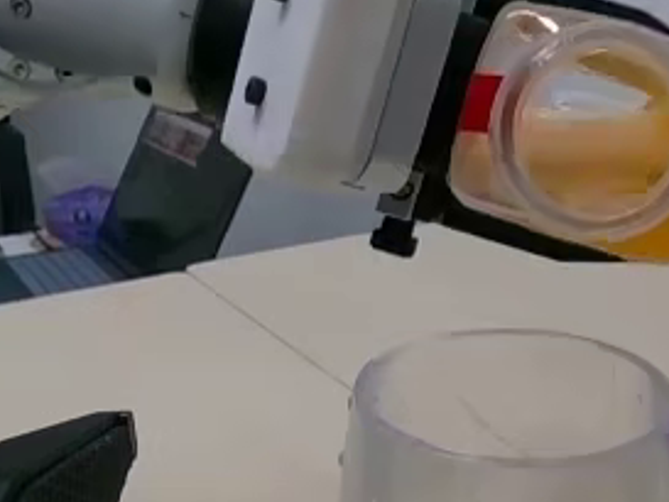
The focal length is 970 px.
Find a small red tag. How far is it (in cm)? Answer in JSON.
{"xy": [483, 86], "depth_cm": 18.7}
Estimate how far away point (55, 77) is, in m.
0.249
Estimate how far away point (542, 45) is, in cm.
18.0
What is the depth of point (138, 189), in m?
1.186
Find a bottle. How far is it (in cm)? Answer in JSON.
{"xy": [604, 128], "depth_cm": 18.3}
